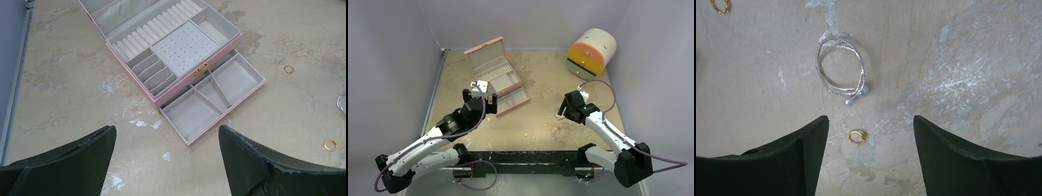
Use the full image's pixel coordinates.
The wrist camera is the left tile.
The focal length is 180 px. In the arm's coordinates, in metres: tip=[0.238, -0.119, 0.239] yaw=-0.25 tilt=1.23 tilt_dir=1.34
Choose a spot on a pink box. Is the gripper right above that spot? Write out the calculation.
Pink box: at (135, 67)
Going straight down, the gripper lands at: (177, 154)
Offset right in the image ≈ -0.079 m
Offset up in the image ≈ 0.154 m
Image right, in the arm's axes = (cos(yaw), sin(yaw)) = (cos(-0.25), sin(-0.25)) = (0.969, -0.247)
Image up, in the arm's axes = (-sin(yaw), cos(yaw)) = (0.247, 0.969)
Move = offset right · image right + offset up · image up = -0.079 · (0.969, -0.247) + 0.154 · (0.247, 0.969) = (-0.039, 0.169) m
New position = tip + move = (0.238, -0.119) + (-0.039, 0.169) = (0.199, 0.050) m
Distance to move = √((-0.039)² + 0.169²) = 0.173 m
Lined up (within 0.02 m)? 0.173 ≥ 0.02, so no
